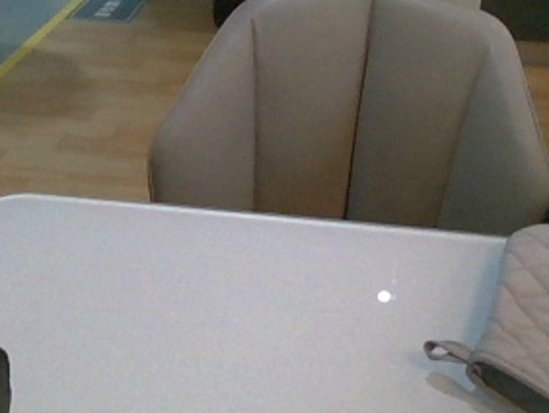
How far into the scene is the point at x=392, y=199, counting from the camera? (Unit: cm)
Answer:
94.3
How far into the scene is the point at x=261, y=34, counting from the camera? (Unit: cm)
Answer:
87.5
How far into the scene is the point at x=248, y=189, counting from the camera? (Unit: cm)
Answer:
93.6
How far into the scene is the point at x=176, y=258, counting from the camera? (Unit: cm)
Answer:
74.5
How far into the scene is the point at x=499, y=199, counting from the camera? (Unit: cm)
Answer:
87.1
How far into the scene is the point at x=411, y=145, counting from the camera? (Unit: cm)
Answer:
91.3
